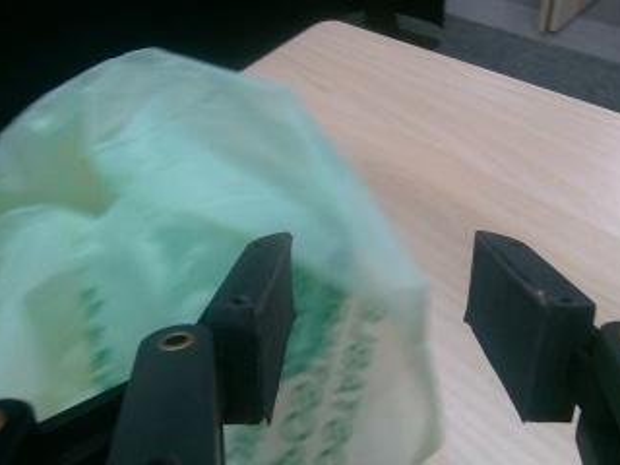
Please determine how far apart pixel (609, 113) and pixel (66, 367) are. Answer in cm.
40.8

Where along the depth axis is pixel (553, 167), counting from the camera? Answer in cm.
31.5

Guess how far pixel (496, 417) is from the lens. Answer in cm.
22.4

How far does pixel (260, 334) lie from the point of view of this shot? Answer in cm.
7.3

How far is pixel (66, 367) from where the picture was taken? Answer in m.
0.113

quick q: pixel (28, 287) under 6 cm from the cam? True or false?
False

